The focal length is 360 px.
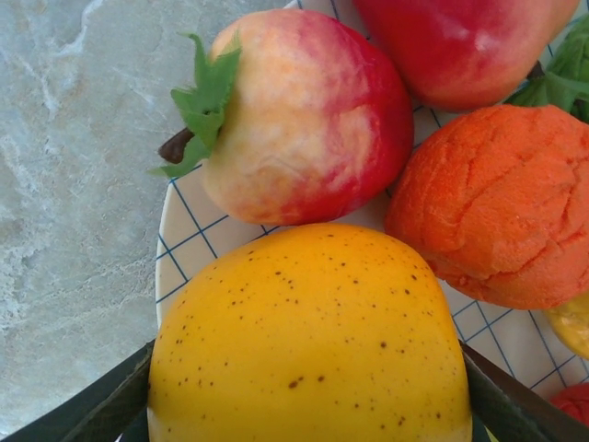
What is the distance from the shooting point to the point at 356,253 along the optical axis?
0.257ft

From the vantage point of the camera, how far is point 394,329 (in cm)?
6.7

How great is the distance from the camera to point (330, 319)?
6.7 centimetres

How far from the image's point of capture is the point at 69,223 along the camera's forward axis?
12.4cm

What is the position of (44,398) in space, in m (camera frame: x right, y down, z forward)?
(-0.088, 0.061, 0.124)

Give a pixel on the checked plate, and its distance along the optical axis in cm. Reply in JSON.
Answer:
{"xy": [198, 244], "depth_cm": 12.2}

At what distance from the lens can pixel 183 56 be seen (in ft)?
0.422

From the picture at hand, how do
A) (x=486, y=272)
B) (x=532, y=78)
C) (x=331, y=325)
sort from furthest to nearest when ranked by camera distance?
1. (x=532, y=78)
2. (x=486, y=272)
3. (x=331, y=325)

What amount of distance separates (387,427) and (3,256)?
0.432 ft

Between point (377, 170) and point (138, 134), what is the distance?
85 mm

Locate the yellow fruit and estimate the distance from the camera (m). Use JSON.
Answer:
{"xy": [308, 341], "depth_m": 0.065}

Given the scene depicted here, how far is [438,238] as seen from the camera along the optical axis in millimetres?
93

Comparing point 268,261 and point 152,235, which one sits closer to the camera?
point 268,261

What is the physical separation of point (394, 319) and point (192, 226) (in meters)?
0.076

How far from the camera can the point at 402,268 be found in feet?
0.255

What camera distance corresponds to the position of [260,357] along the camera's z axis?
6.4cm

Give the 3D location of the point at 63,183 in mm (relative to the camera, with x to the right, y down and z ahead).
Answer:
(-81, -13, 123)

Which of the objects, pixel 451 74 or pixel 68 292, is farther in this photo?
pixel 68 292

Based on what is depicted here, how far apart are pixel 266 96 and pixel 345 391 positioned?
0.204ft
